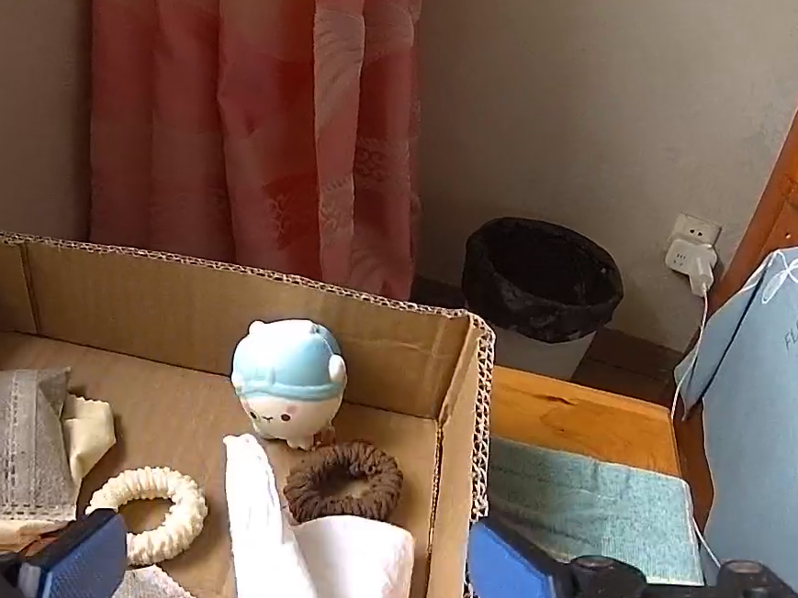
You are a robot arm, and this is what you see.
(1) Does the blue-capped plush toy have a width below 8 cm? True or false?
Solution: True.
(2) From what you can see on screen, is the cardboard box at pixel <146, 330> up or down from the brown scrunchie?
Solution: Up.
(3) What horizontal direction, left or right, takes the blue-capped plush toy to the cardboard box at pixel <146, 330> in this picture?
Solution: Left.
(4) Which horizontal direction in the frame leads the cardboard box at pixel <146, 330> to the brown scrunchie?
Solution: Right.
